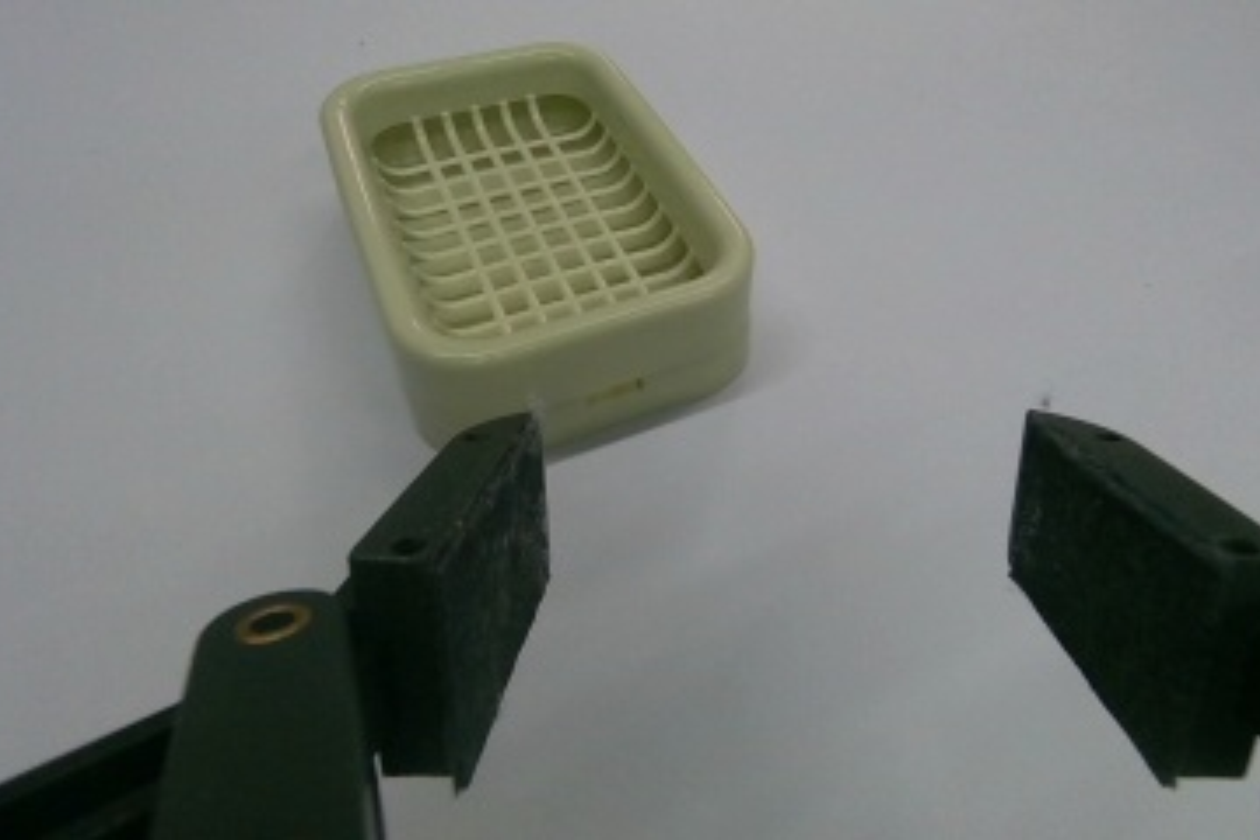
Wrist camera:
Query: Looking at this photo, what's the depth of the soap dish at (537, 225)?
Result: 20.1 cm.
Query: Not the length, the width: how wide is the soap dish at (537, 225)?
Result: 8.2 cm.
